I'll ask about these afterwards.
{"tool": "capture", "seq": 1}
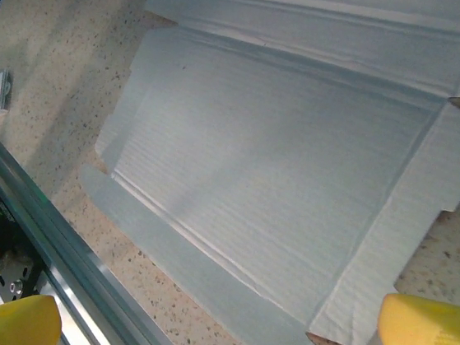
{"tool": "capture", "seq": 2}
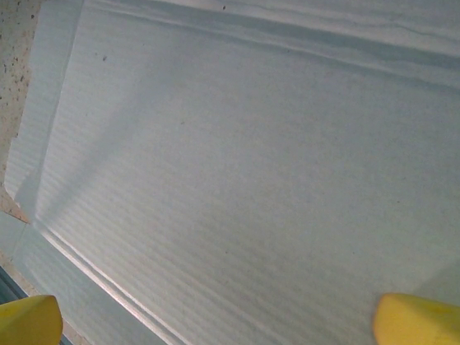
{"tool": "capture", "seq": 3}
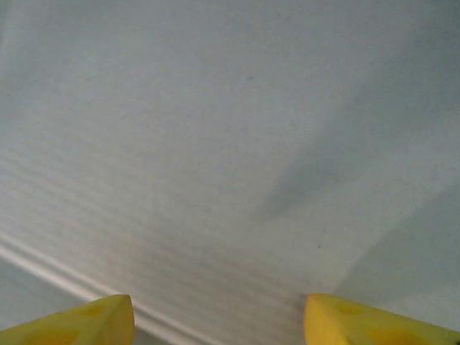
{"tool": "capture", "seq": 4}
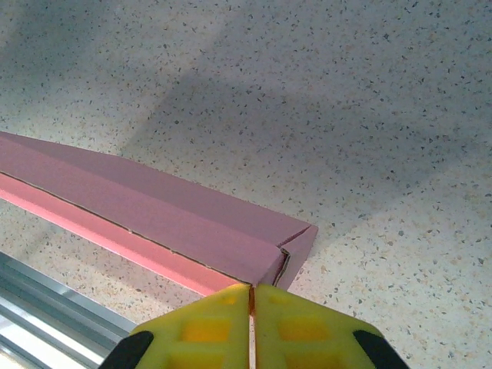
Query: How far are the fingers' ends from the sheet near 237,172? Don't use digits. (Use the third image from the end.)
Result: Forty-nine millimetres.
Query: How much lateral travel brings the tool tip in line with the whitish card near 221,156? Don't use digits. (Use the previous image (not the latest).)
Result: One millimetre right.
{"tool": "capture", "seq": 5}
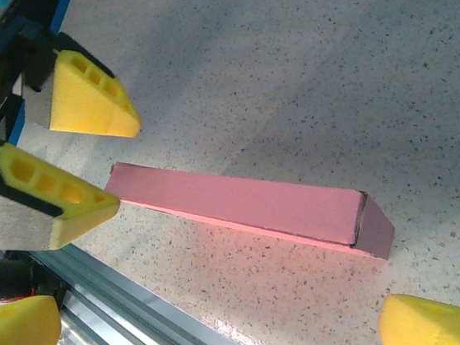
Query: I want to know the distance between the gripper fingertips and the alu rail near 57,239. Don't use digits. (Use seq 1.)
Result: Two hundred seventy millimetres.
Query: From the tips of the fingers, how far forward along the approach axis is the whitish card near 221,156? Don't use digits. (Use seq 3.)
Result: Twenty-six millimetres.
